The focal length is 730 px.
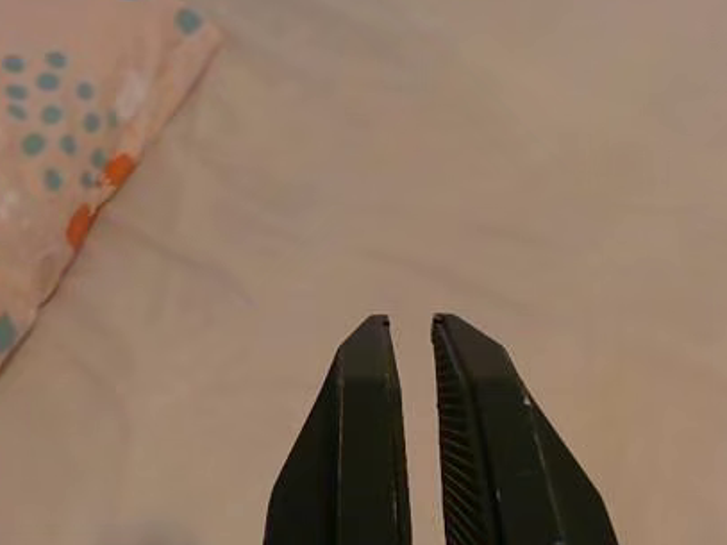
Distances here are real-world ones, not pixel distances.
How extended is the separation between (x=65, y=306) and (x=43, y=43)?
174 mm

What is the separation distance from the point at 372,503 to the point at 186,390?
1.155ft

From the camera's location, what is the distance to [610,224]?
49.0cm

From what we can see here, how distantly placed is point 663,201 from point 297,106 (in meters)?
0.282

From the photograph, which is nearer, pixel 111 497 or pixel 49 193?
pixel 111 497

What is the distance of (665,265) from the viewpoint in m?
0.466

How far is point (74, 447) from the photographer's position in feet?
1.254

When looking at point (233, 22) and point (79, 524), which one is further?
point (233, 22)

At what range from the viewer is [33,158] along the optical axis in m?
0.423

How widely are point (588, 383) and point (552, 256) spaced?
0.096 m

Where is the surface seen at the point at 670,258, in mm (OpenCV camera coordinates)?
(197, -10, 470)

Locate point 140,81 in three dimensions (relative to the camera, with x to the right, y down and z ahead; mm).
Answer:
(-165, -141, 524)

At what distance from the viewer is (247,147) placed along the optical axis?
1.783 ft

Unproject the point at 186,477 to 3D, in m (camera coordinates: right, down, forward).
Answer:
(-0.091, 0.105, 0.371)

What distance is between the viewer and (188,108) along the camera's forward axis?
57.3cm

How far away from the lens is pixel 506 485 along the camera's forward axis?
0.075m

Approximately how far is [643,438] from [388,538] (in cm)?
35.3

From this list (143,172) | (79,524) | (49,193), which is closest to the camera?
(79,524)

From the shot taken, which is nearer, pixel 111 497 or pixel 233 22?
pixel 111 497

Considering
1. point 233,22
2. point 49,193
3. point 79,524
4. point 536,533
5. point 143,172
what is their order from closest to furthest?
point 536,533
point 79,524
point 49,193
point 143,172
point 233,22

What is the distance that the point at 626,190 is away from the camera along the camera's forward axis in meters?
0.511

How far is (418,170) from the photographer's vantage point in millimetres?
527

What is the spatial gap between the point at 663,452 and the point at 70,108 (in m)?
0.403
